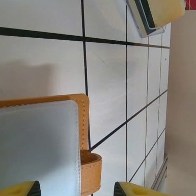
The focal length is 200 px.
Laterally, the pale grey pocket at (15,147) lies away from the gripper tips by 0.027 metres left.
